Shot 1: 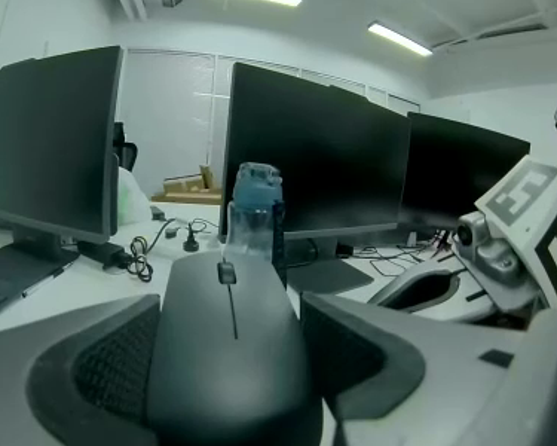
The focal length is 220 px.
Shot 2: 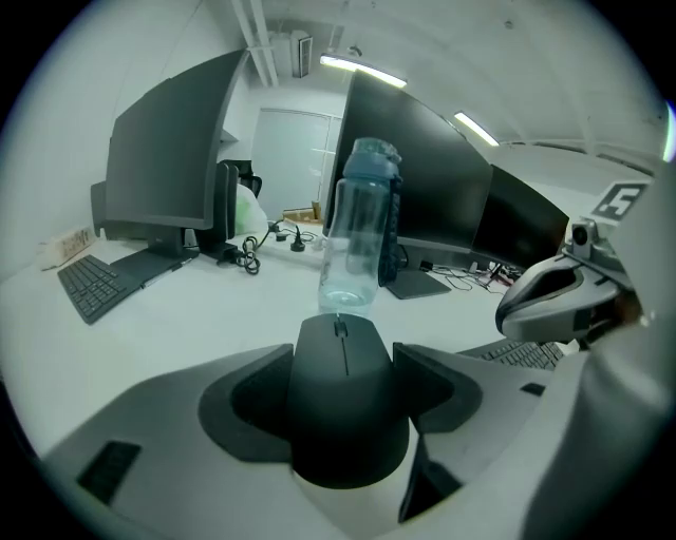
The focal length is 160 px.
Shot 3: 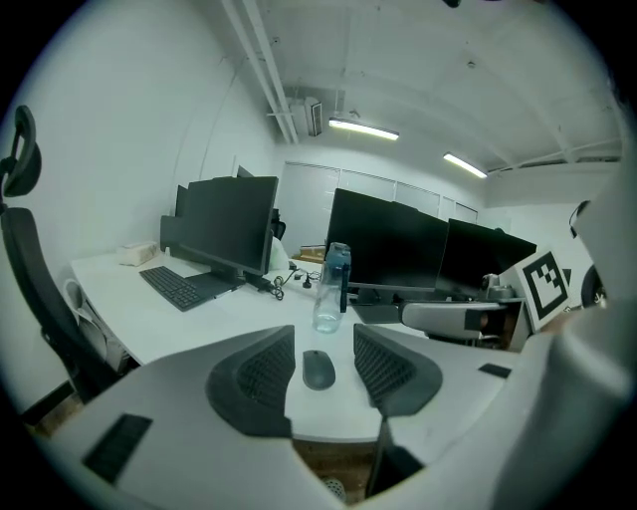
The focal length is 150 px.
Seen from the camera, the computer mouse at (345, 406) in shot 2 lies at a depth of 6.3 centimeters.
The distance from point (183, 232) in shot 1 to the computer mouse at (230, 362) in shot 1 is 60.1 centimeters.
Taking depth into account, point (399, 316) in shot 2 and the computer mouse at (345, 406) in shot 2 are 24.1 centimeters apart.
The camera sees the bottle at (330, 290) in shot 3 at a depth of 38.8 centimeters.
